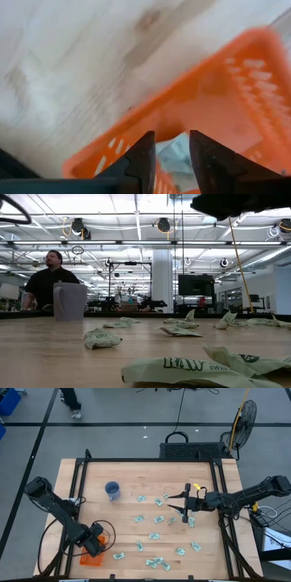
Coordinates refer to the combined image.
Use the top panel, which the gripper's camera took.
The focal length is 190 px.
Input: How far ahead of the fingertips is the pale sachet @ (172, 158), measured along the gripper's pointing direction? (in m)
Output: 0.012 m or so.
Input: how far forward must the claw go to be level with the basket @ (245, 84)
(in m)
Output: Looks like 0.032 m.
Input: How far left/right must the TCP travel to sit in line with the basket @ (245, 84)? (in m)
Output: That's 0.055 m to the right.
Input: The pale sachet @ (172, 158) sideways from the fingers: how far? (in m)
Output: That's 0.003 m to the right.
